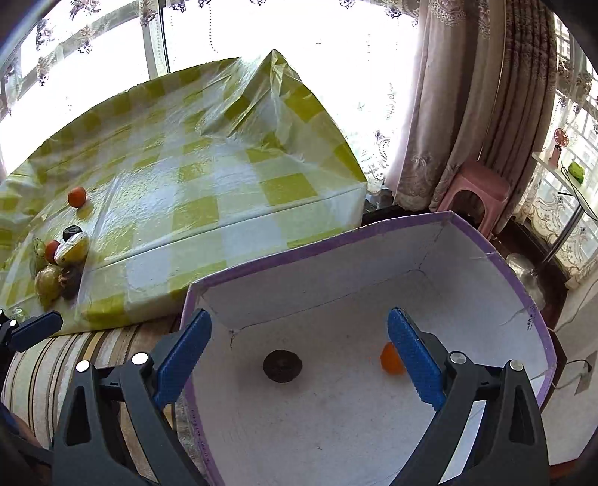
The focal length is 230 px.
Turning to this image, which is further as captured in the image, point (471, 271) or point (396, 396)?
point (471, 271)

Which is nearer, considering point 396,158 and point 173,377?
point 173,377

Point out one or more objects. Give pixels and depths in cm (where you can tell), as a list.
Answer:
- purple-rimmed white box (310, 254): 20.5 cm
- dark round fruit (282, 365): 21.5 cm
- lone orange fruit (77, 197)
- pink stool (475, 191): 79.1 cm

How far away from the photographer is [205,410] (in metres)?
0.13

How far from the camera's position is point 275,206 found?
0.24m

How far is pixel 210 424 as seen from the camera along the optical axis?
12.3 centimetres

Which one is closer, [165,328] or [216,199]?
[165,328]

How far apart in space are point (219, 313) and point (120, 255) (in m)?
0.14

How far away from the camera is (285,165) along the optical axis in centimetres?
30.3

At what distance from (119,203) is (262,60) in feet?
1.11

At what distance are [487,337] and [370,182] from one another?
3.406 ft

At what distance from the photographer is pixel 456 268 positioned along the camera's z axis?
249mm

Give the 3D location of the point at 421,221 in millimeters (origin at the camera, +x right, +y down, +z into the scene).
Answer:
(136, -29, 232)

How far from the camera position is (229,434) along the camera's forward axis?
149 millimetres

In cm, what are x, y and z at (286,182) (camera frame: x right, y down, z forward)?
(-1.8, -8.0, 27.6)

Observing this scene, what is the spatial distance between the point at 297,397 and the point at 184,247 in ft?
0.65

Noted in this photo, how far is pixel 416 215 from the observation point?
22.7 centimetres

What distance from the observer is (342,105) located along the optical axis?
77.8cm
